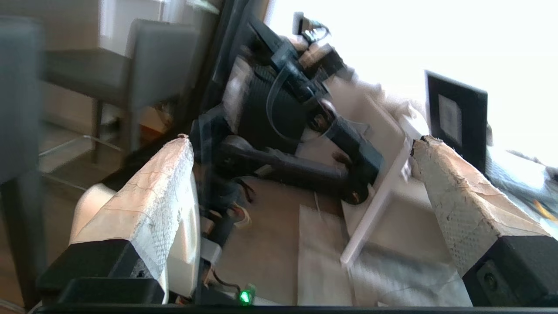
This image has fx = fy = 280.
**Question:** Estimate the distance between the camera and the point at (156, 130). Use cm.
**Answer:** 165 centimeters

